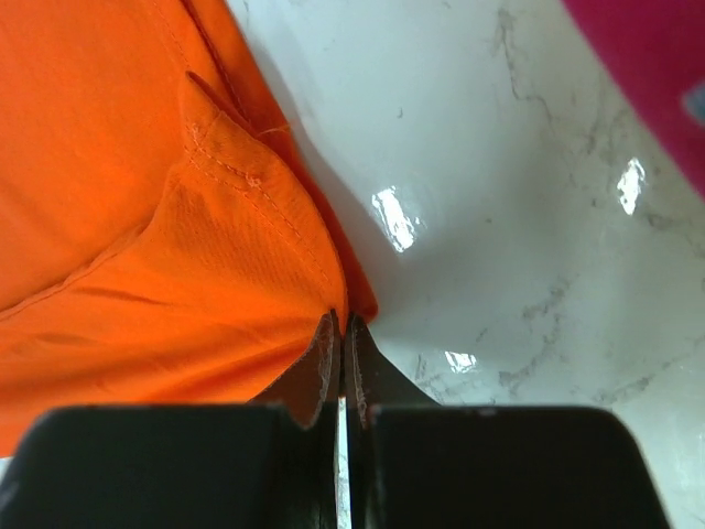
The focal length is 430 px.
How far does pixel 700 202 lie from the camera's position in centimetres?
9.9

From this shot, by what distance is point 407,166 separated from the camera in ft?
0.411

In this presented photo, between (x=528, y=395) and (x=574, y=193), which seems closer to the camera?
(x=574, y=193)

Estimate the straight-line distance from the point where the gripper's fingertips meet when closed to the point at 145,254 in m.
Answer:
0.084

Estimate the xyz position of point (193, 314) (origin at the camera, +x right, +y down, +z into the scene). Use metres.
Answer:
(-0.065, 0.020, 0.177)

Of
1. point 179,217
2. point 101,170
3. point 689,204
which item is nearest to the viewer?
point 689,204

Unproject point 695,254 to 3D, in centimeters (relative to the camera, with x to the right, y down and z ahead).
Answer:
(8.3, -0.3, 10.2)

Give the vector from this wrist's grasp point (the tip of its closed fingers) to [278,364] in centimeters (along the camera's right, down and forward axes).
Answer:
(-2.6, 1.8, 1.9)

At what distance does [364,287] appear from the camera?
14.6 cm

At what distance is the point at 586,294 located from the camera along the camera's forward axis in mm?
117

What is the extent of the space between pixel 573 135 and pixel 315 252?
0.269 ft

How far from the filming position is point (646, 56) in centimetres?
9.3

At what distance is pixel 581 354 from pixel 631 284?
2.5 cm

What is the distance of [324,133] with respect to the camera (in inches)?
5.22

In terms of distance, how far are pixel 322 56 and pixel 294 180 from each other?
0.038 meters

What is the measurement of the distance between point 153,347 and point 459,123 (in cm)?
16.2

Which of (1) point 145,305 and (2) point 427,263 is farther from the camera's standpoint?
(1) point 145,305

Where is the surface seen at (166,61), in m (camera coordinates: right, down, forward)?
(-0.063, -0.070, 0.146)

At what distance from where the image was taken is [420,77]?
0.115 m

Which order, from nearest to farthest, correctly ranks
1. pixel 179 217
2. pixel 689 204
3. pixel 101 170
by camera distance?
pixel 689 204 → pixel 179 217 → pixel 101 170

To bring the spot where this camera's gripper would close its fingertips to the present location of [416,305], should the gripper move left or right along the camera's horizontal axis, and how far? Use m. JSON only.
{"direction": "right", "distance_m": 0.023}

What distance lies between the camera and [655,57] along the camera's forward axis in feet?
0.303

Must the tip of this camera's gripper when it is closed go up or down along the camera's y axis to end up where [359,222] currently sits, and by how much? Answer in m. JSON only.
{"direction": "up", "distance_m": 0.035}

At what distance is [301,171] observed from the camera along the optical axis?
14.1 cm

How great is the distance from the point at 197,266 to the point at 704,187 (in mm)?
151

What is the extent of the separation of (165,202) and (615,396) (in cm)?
16.2

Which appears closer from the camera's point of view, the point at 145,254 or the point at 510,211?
the point at 510,211
